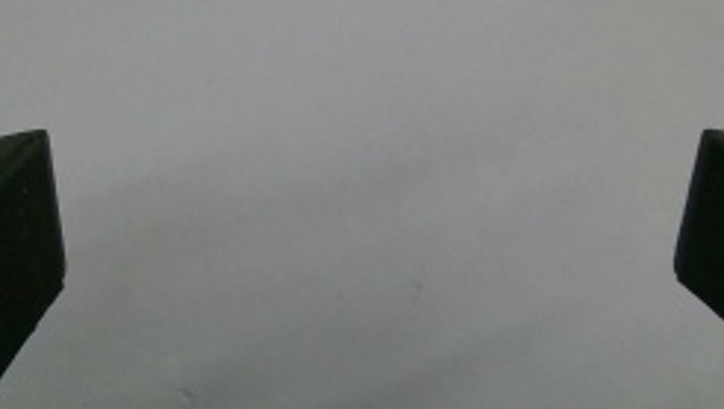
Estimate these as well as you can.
Straight-line distance, the spot at <478, 345> to the spot at <175, 51>? Report lengths in centimeters. Digits only.
Answer: 10
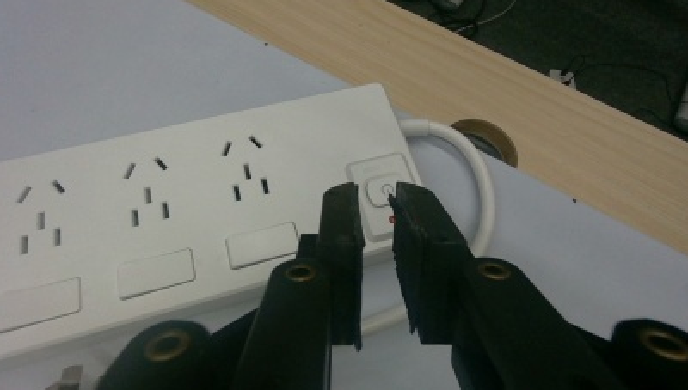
Straight-line distance, the spot at <49, 220> to the spot at <669, 162>? Report lengths in centimeters. Digits only.
Answer: 35
